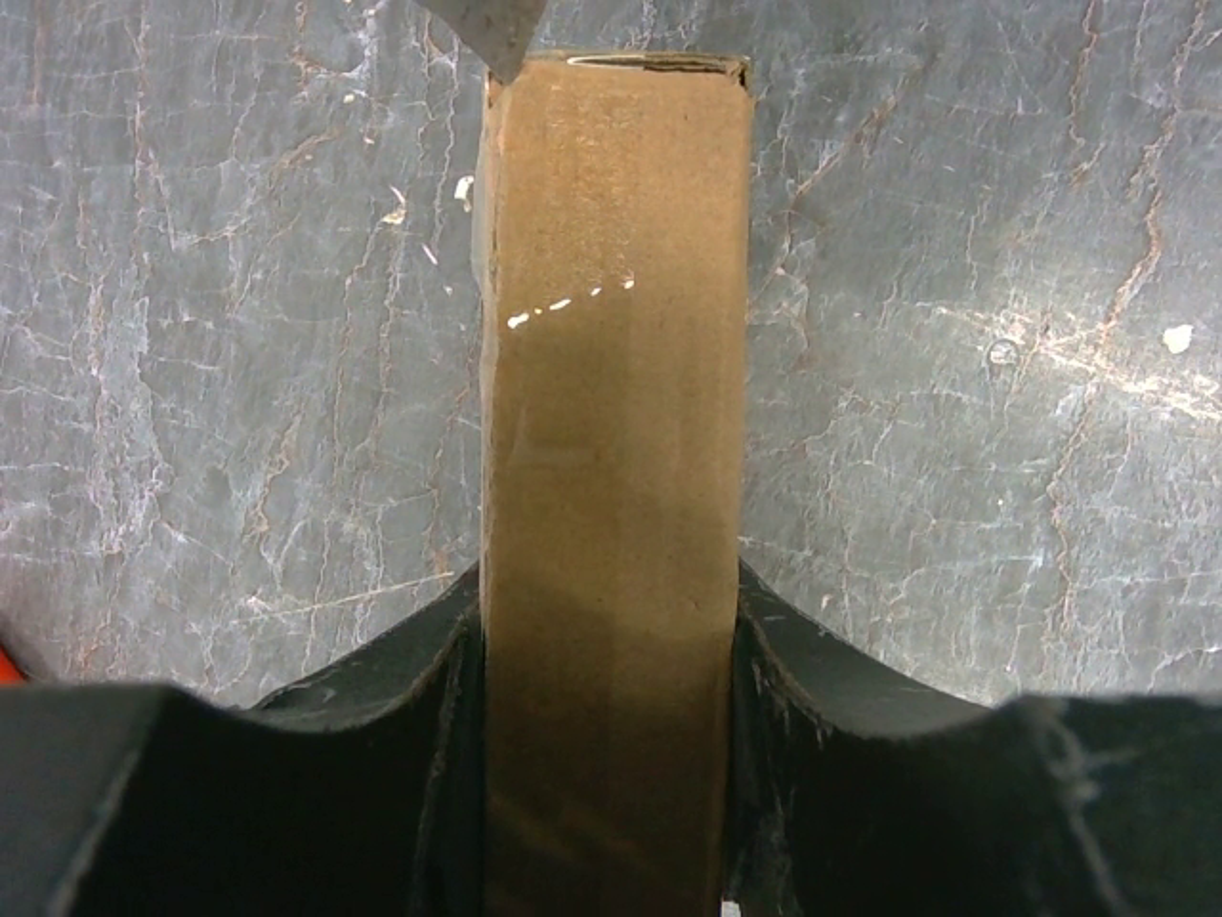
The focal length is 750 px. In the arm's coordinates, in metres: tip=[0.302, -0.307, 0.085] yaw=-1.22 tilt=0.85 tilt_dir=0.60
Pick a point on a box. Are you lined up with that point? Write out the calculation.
Box: pixel (611, 440)
Spot straight below the gripper: (683, 513)
Offset right in the image ≈ 0.017 m (measured in the arm's xy plane; from this camera angle, the point appears left of the landing spot)
Offset up in the image ≈ 0.025 m
Image right, in the arm's axes = (cos(yaw), sin(yaw)) = (cos(-1.22), sin(-1.22)) = (0.344, -0.939)
Image up, in the arm's axes = (-sin(yaw), cos(yaw)) = (0.939, 0.344)
Move = offset right · image right + offset up · image up = 0.017 · (0.344, -0.939) + 0.025 · (0.939, 0.344) = (0.029, -0.007) m
Goal = tip + move = (0.302, -0.307) + (0.029, -0.007) = (0.331, -0.314) m
Length of the move = √(0.029² + (-0.007)²) = 0.030 m
Lined up (within 0.02 m)? 0.030 ≥ 0.02, so no
